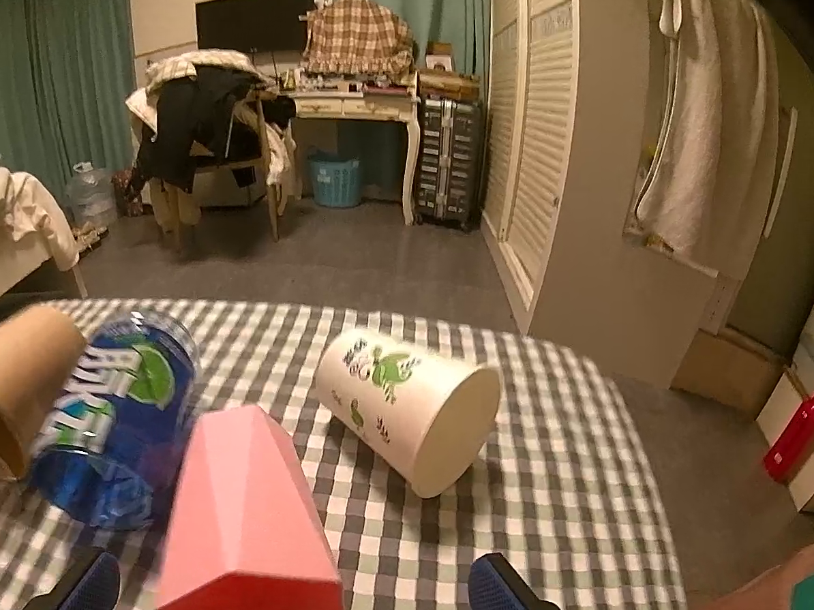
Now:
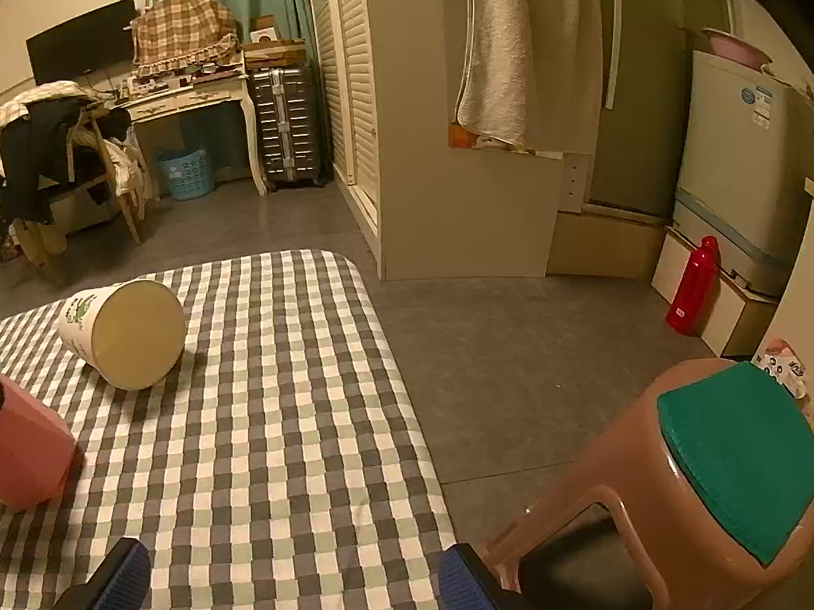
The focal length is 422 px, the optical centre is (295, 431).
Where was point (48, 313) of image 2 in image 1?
[252, 317]
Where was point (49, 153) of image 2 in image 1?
[211, 121]
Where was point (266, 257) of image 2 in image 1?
[529, 344]
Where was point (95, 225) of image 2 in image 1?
[231, 207]
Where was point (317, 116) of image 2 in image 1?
[478, 159]
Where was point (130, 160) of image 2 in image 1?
[287, 152]
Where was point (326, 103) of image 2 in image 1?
[489, 148]
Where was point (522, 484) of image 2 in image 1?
hidden
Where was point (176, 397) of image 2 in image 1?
[474, 520]
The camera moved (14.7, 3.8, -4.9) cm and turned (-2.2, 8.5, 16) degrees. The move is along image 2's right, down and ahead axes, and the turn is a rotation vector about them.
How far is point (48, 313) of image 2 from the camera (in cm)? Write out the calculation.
Match in image 1: (252, 317)
Lens distortion: too large to triangulate
Depth ~ 37.2 cm
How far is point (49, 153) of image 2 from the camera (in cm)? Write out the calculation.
Match in image 1: (211, 121)
Lens distortion: too large to triangulate
Depth ~ 109.2 cm
